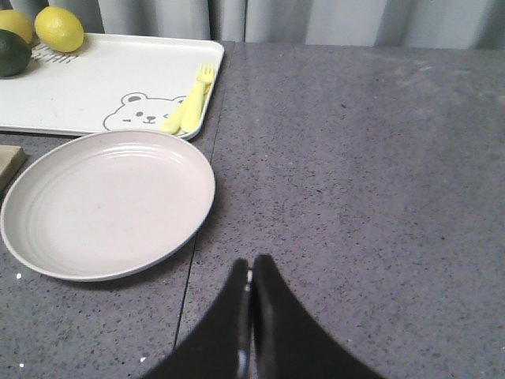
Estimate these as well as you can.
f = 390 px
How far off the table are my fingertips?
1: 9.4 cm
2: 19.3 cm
2
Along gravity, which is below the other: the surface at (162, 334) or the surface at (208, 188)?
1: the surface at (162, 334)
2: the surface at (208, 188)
1
